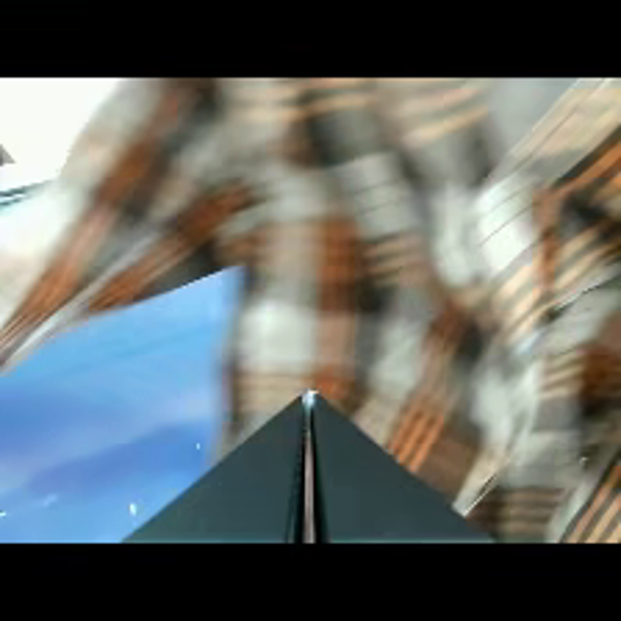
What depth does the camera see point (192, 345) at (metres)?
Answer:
0.758 m
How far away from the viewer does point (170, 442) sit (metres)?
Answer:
0.674 m
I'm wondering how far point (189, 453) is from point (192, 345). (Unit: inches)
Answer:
5.4 in
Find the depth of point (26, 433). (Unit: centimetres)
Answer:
66.2 cm
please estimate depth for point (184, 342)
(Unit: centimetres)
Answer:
75.8 cm
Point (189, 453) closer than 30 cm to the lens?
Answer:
No
